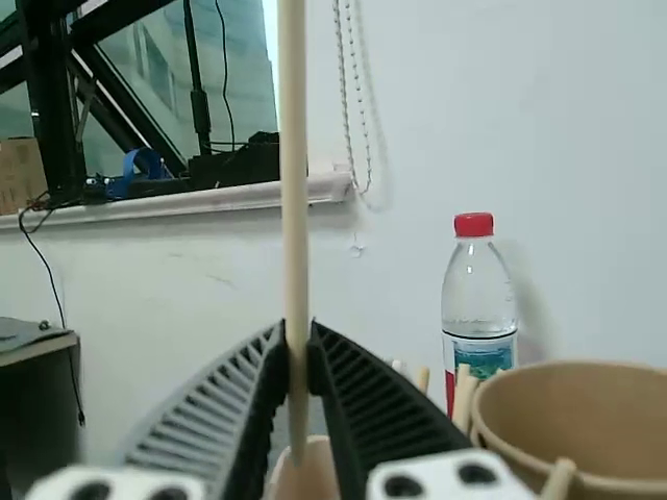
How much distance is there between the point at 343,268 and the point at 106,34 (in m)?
0.97

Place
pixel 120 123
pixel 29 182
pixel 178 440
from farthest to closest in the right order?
pixel 120 123, pixel 29 182, pixel 178 440

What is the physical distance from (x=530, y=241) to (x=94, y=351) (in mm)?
844

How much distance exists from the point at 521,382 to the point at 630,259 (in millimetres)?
290

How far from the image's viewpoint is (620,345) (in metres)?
0.41

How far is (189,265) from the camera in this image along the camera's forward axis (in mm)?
733

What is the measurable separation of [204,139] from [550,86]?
1.997 feet

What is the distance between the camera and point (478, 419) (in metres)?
0.14

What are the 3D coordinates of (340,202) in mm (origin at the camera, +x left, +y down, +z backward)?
(-10, -58, -558)

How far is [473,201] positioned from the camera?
1.536 ft

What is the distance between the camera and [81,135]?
1198mm

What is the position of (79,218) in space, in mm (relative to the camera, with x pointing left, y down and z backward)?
(457, -60, -858)

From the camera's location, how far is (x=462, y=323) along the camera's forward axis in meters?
0.40

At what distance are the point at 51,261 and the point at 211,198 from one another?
0.55m

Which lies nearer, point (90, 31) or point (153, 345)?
point (153, 345)

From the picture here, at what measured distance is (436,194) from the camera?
49.0 cm

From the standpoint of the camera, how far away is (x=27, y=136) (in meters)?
1.15

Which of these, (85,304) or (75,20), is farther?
(75,20)

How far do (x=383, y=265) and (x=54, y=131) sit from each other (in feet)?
3.29

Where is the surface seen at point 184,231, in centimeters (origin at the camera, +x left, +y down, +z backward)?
(22.7, -3.0, -72.8)

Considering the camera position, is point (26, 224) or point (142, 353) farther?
point (26, 224)

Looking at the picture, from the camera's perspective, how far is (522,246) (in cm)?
44.6

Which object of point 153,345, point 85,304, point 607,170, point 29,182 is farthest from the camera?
point 29,182
